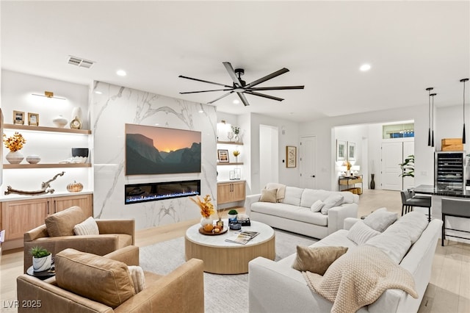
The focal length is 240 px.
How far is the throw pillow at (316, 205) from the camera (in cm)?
448.4
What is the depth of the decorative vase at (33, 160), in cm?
396.5
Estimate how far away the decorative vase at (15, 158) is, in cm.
384.8
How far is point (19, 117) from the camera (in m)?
3.947
